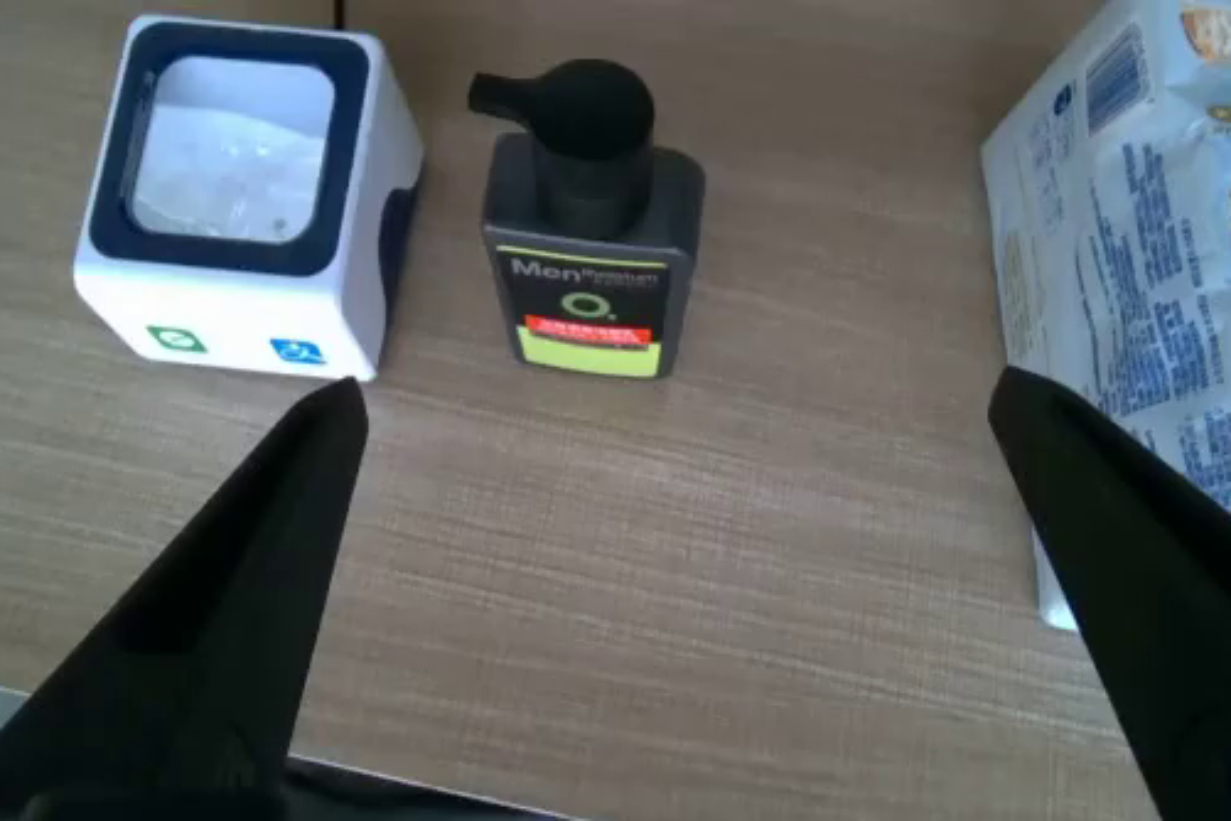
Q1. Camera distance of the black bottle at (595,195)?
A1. About 20.7 centimeters from the camera.

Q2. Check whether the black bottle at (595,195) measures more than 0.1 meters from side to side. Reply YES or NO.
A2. NO

